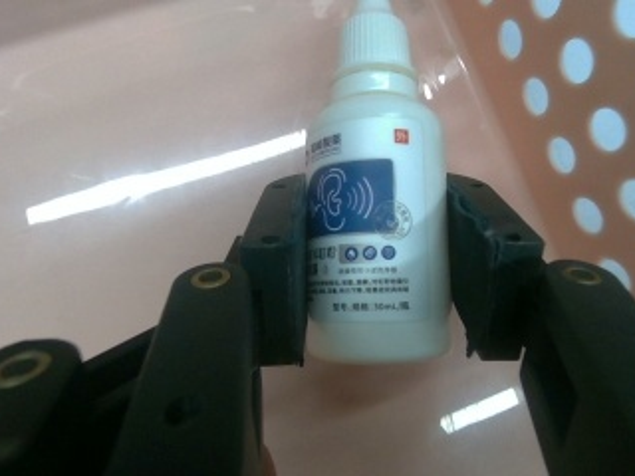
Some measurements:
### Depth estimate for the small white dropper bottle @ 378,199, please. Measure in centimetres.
7.7

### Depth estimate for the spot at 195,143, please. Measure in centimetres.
11.7

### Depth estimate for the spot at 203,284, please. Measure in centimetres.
7.1

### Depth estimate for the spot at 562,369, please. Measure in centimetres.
5.7

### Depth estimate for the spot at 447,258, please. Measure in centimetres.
8.2

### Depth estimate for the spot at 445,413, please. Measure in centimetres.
10.9

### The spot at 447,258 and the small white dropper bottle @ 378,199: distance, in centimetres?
1.9

